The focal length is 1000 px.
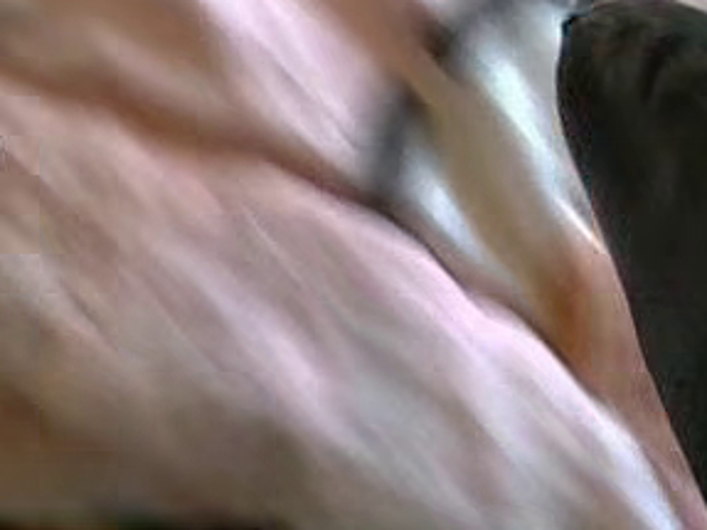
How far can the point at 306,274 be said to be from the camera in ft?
0.485

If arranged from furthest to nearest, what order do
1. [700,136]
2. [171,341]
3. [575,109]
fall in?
[171,341], [575,109], [700,136]

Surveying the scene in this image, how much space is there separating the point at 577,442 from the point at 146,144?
8.2 centimetres

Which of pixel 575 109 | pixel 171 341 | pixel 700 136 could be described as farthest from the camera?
pixel 171 341

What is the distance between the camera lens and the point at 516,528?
15.6cm

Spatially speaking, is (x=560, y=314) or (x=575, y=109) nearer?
(x=575, y=109)

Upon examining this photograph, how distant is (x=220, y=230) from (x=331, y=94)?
0.027 metres

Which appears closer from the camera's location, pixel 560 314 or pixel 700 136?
pixel 700 136

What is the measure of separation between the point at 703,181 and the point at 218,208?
8.5 centimetres

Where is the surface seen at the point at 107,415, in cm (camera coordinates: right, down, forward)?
(-3.7, 2.2, 14.7)

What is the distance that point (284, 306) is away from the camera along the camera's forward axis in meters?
0.146

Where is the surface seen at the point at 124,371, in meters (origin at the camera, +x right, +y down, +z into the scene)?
(-0.035, 0.016, 0.146)

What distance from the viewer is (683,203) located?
8.0 centimetres

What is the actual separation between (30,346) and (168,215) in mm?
30

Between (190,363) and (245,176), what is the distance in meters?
0.029

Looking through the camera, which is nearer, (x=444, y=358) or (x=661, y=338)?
(x=661, y=338)

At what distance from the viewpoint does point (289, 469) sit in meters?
0.147

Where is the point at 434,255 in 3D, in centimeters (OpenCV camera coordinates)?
(1.2, -0.2, 15.6)

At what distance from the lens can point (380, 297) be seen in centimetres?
15.0

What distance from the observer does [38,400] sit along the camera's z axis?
151 mm

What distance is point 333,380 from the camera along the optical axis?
0.146 m

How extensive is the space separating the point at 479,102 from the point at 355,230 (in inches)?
1.20

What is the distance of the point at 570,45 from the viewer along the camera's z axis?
0.103 meters
